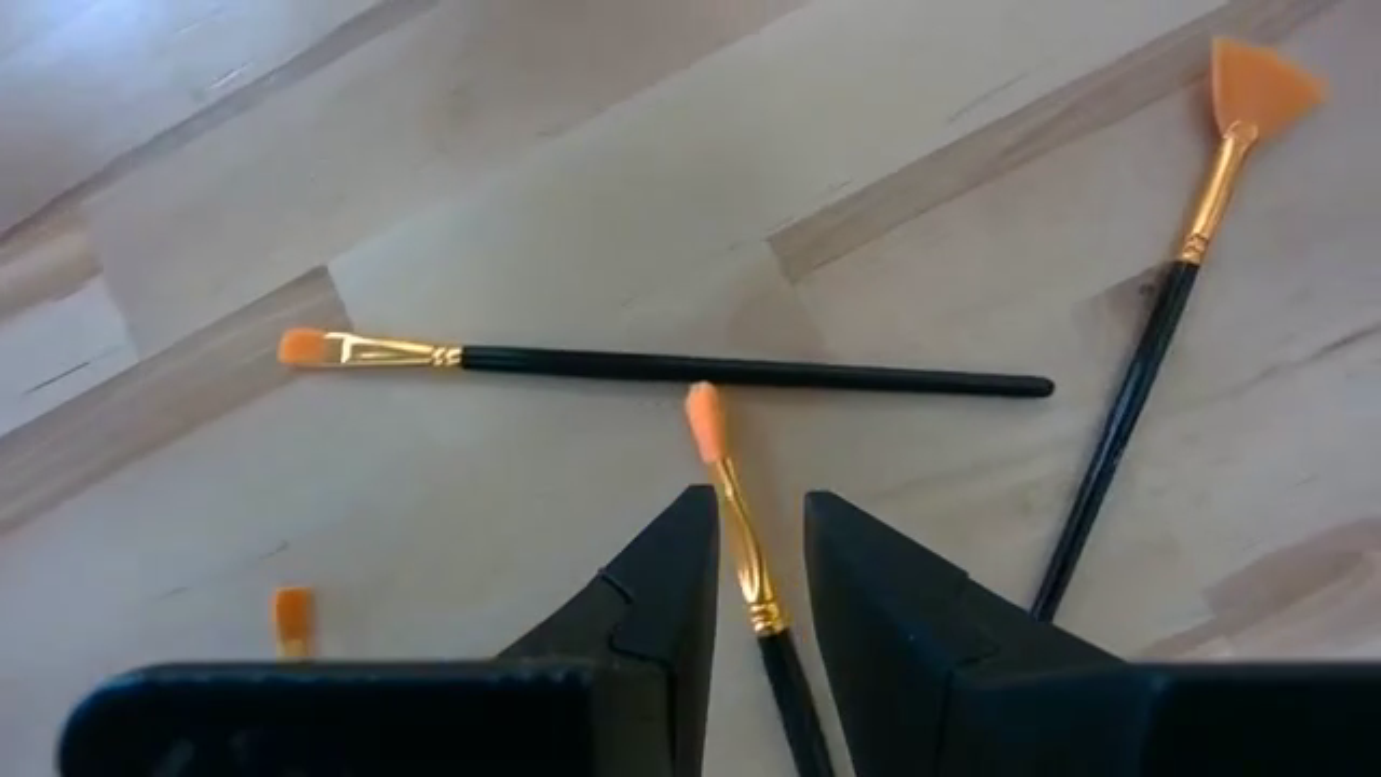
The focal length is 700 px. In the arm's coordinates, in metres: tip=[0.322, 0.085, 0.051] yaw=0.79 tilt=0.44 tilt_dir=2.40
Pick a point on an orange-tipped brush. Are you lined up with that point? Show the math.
Orange-tipped brush: pixel (294, 601)
Spot straight below the gripper: (747, 500)
Offset right in the image ≈ -0.105 m
Offset up in the image ≈ -0.023 m
Image right, in the arm's axes = (cos(yaw), sin(yaw)) = (cos(0.79), sin(0.79)) = (0.704, 0.710)
Image up, in the arm's axes = (-sin(yaw), cos(yaw)) = (-0.710, 0.704)
Move = offset right * image right + offset up * image up = -0.105 * (0.704, 0.710) + (-0.023) * (-0.710, 0.704) = (-0.058, -0.091) m
New position = tip + move = (0.322, 0.085) + (-0.058, -0.091) = (0.264, -0.006) m
Length of the move = sqrt((-0.058)^2 + (-0.091)^2) = 0.108 m
Lined up (within 0.02 m)? 0.108 >= 0.02, so no
